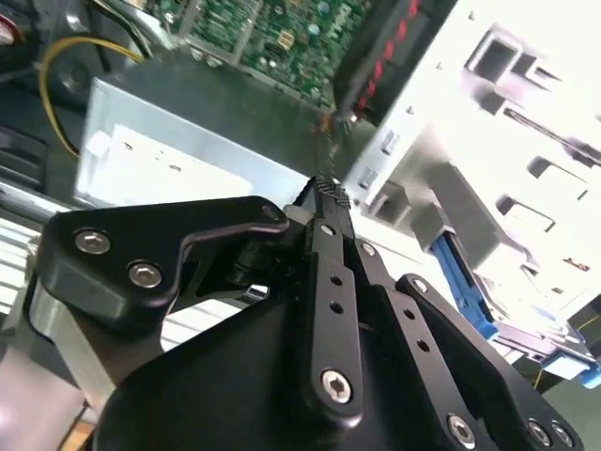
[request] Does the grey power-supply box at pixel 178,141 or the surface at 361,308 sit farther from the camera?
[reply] grey power-supply box at pixel 178,141
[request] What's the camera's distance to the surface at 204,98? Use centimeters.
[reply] 23.4
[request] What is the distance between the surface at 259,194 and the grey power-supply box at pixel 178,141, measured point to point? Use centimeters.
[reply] 5.3
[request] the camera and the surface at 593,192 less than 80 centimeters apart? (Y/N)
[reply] Y
